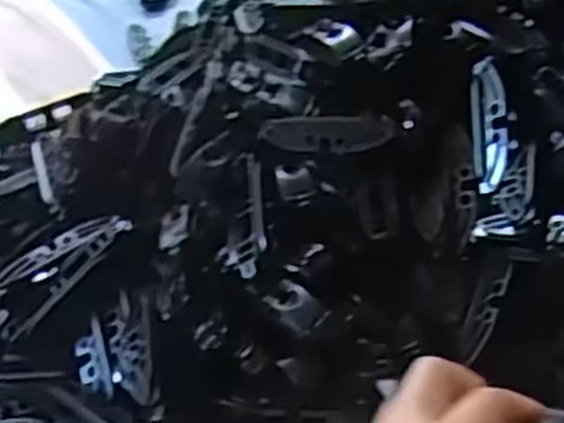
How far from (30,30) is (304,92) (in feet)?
1.509

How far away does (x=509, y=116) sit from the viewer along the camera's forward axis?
459 millimetres

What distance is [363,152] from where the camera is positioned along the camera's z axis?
45.8 centimetres

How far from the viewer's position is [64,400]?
0.453m

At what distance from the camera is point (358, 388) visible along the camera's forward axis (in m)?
0.429

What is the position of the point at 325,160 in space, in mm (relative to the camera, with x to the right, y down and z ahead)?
(26, -27, 471)

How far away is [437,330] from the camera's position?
43.5 centimetres

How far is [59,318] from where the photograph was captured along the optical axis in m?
0.469

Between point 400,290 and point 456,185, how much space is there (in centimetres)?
6.7

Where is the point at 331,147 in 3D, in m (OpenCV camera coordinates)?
(0.029, -0.034, 0.462)

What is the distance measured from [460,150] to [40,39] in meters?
0.518

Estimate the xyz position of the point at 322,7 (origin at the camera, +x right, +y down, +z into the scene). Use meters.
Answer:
(0.027, -0.120, 0.519)

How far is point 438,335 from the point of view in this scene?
43.3 cm

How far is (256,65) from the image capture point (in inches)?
20.77

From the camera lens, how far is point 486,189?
17.85 inches

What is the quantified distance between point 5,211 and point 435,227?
0.845ft

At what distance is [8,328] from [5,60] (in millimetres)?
416
